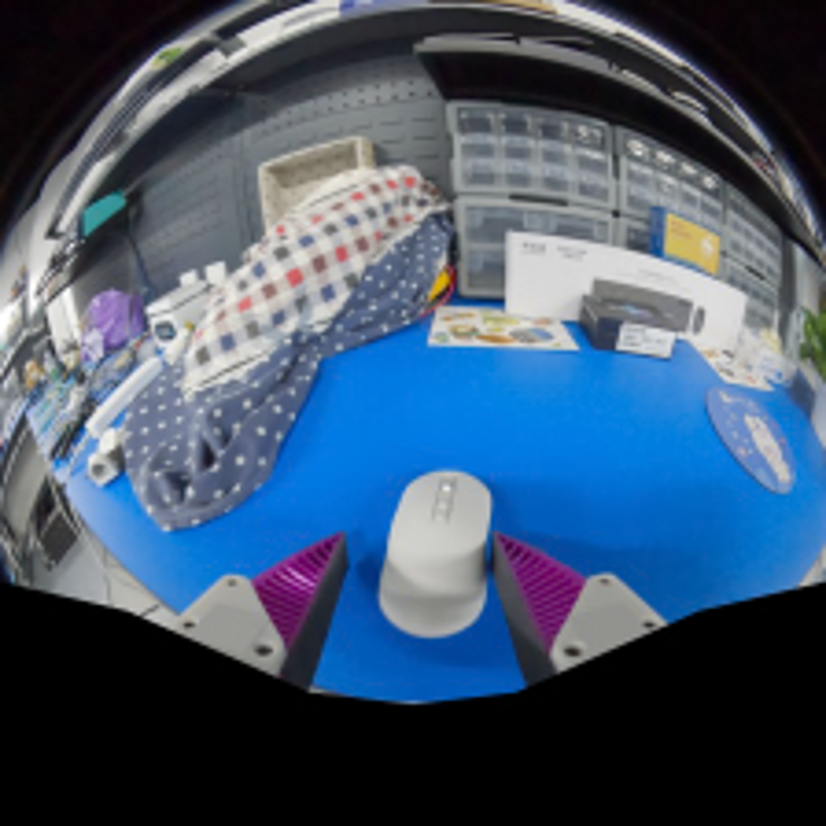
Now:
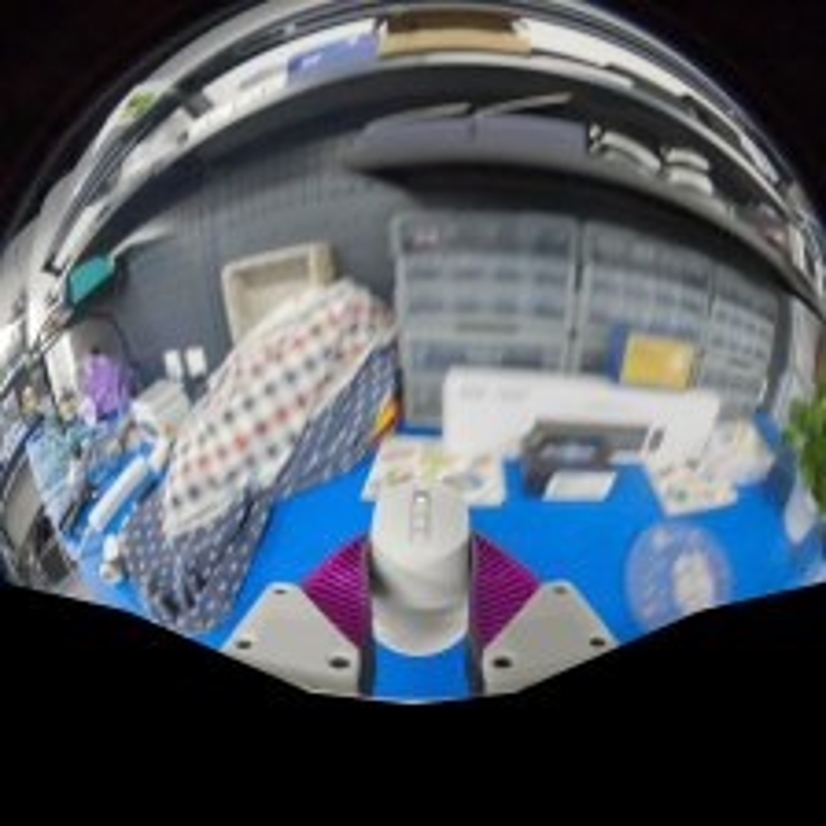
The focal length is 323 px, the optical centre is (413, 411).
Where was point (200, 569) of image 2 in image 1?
[229, 422]
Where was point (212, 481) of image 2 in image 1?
[252, 327]
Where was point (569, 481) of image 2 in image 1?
[637, 333]
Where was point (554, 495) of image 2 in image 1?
[626, 344]
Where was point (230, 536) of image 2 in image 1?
[272, 383]
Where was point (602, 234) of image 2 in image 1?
[631, 136]
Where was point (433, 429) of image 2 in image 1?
[489, 298]
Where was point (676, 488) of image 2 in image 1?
[724, 366]
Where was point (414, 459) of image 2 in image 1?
[476, 319]
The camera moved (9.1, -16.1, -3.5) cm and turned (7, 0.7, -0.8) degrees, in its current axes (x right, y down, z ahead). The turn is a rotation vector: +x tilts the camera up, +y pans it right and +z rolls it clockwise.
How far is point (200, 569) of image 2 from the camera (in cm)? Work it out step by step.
Same point in image 1: (229, 422)
Lens distortion: too large to triangulate
Depth by eye: about 30.7 cm
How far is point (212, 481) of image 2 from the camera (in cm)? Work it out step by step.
Same point in image 1: (252, 327)
Lens distortion: too large to triangulate
Depth by eye: about 38.9 cm
